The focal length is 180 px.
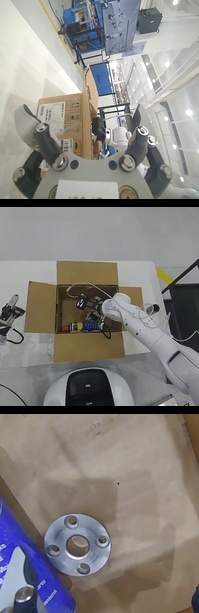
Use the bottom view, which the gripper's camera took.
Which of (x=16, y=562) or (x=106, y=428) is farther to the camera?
(x=106, y=428)

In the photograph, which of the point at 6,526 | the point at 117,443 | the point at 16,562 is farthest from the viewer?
the point at 117,443

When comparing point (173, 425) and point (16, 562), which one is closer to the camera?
point (16, 562)

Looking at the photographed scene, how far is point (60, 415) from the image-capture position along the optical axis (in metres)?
0.153

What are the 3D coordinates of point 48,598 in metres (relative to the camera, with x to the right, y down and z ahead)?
(-0.040, 0.064, 0.134)

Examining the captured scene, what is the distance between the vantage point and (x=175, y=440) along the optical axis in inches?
5.92

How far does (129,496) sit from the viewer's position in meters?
0.161

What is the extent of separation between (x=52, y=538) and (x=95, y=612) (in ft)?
0.333

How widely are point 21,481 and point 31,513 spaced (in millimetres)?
28

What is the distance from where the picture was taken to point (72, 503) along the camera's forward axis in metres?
0.166

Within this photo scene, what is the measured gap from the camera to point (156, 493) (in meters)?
0.159

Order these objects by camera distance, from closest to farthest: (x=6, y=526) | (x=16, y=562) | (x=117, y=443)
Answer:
(x=16, y=562) → (x=6, y=526) → (x=117, y=443)

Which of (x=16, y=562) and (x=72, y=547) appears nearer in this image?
(x=16, y=562)

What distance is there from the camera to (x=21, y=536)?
0.140 metres

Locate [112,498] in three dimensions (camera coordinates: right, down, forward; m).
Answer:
(0.010, -0.012, 0.162)

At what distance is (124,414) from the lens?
0.490 feet

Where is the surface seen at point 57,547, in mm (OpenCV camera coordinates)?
(-37, 30, 158)

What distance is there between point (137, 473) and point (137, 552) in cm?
7.3

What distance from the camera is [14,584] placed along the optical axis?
0.090 metres

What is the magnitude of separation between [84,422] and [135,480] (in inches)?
2.38

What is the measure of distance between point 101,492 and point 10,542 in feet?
0.264

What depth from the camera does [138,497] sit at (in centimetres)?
16.1

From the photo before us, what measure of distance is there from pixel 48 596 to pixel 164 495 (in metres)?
0.128
